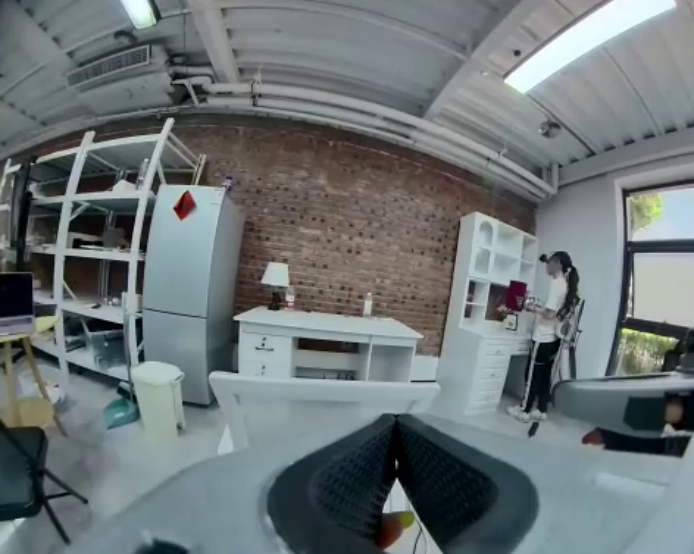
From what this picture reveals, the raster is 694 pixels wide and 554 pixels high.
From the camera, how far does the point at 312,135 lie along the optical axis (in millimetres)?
2083

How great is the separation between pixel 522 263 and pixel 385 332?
1870mm

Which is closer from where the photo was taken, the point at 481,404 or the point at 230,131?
the point at 481,404

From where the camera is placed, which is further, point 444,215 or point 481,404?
point 444,215

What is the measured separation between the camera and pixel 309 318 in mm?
1611

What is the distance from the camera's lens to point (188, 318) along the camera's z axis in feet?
4.526

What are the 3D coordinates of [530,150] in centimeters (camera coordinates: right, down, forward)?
(202.2, -158.0, 189.9)

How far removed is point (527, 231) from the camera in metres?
2.319

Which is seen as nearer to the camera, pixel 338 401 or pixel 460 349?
pixel 338 401

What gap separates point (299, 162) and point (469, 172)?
6.096ft

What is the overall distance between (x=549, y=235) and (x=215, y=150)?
12.725ft

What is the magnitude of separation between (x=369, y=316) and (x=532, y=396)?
1.739 meters

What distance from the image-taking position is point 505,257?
199.5cm

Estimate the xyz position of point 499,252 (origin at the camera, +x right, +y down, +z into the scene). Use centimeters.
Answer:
(151.6, -29.5, 191.7)

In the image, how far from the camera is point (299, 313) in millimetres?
1732

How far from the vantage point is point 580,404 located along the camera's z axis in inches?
3.05

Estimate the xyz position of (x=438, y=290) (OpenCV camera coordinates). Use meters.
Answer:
(0.955, 0.126, 2.180)

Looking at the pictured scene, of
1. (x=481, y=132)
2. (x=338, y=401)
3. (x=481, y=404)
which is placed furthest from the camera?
(x=481, y=132)

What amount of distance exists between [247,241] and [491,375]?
2.501 metres

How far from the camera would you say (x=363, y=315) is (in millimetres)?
1901

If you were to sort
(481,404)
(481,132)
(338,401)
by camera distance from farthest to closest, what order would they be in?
(481,132), (481,404), (338,401)

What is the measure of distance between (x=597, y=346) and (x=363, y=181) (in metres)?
2.922

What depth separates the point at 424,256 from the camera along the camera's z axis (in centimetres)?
216.6
